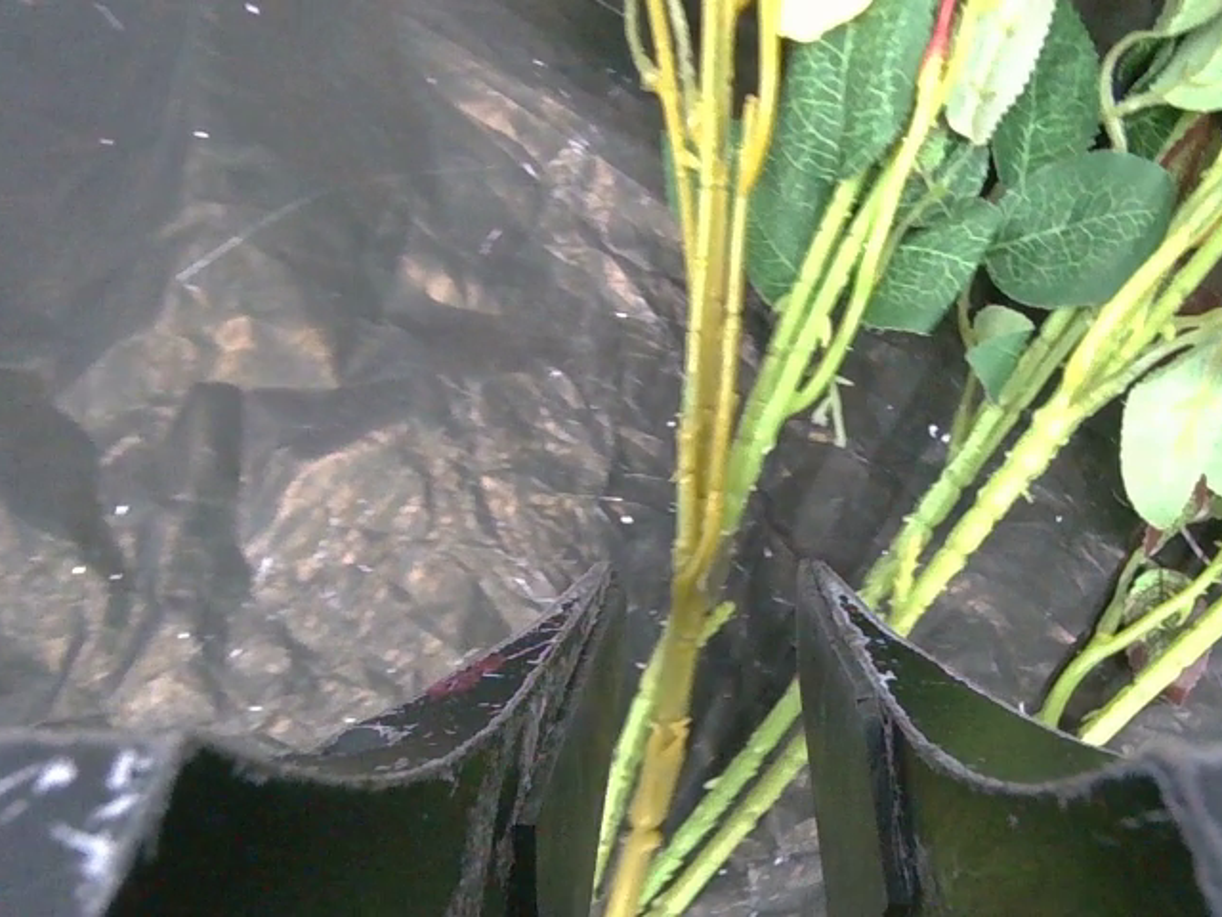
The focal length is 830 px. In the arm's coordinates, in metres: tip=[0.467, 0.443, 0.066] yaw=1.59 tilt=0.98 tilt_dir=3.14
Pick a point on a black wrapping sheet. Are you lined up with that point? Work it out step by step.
Black wrapping sheet: pixel (300, 249)
Spot straight below the gripper: (709, 577)
Gap right in the image: about -0.091 m
Gap up in the image: about 0.071 m
Image right, in the arm's axes = (cos(yaw), sin(yaw)) = (cos(1.59), sin(1.59)) = (-0.019, 1.000)
Image up, in the arm's axes = (-sin(yaw), cos(yaw)) = (-1.000, -0.019)
Move = gap right * image right + gap up * image up = -0.091 * (-0.019, 1.000) + 0.071 * (-1.000, -0.019) = (-0.069, -0.092) m
Target = tip + move = (0.467, 0.443) + (-0.069, -0.092) = (0.398, 0.351) m
Distance to move = sqrt((-0.069)^2 + (-0.092)^2) = 0.115 m
Lined up (within 0.02 m)? 0.115 >= 0.02, so no
